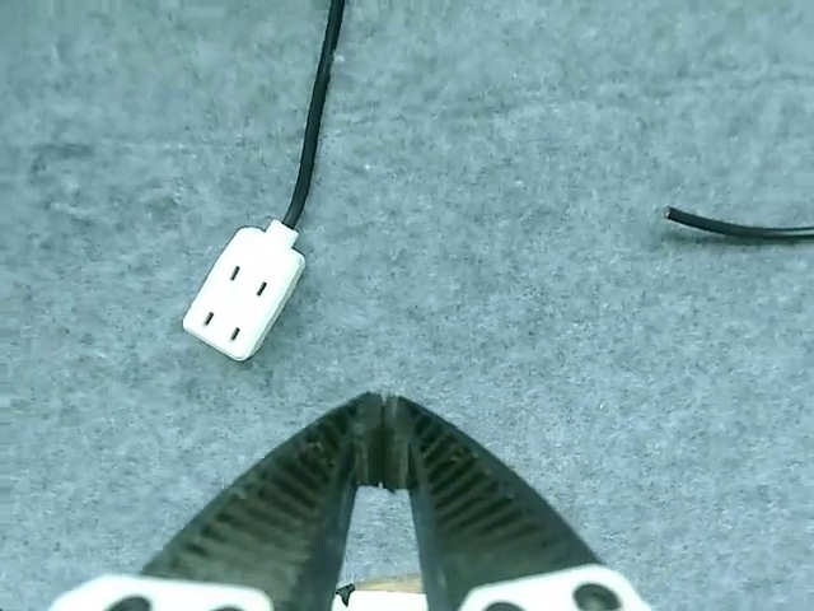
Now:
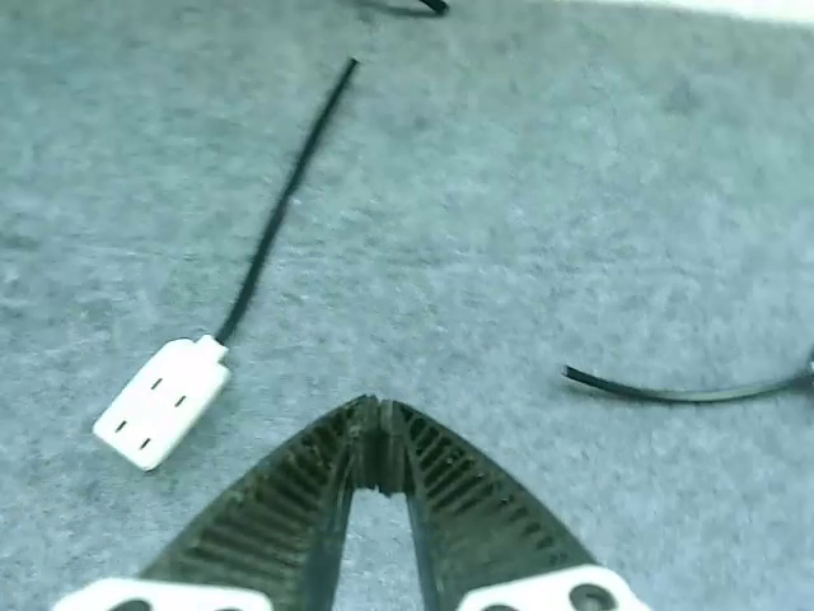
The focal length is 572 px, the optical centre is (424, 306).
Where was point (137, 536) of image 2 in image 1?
[242, 428]
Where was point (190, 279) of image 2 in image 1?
[246, 165]
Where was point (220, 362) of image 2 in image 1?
[293, 247]
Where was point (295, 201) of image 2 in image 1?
[339, 60]
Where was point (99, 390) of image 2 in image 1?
[180, 290]
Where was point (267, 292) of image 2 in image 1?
[328, 167]
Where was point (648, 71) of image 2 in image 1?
out of view
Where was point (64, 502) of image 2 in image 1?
[168, 400]
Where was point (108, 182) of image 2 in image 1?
[145, 70]
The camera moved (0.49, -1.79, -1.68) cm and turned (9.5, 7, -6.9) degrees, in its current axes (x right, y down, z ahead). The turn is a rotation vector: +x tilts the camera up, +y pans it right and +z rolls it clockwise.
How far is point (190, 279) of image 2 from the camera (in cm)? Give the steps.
Match in image 1: (246, 165)
Lens distortion: small
Corrected for the turn = (246, 165) rotated by (-9.5, -7, 6.9) degrees = (186, 234)
Shift in y = 234 - 279 = -45 px
Pixels from centre = 234 - 306 = -72 px
Depth = (focal length * move down - pixels from centre * move ahead) / shift = (572 * (-1.79) - (-72) * (-1.68)) / (-45) = (-1023.88 - 120.96) / (-45) = -1144.84 / (-45) = 25.4 cm
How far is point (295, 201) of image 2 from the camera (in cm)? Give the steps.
Match in image 1: (339, 60)
Lens distortion: small
Corrected for the turn = (339, 60) rotated by (-9.5, -7, 6.9) degrees = (297, 150)
Shift in y = 150 - 201 = -51 px
Pixels from centre = 150 - 306 = -156 px
Depth = (focal length * move down - pixels from centre * move ahead) / shift = (572 * (-1.79) - (-156) * (-1.68)) / (-51) = (-1023.88 - 262.08) / (-51) = -1285.96 / (-51) = 25.2 cm
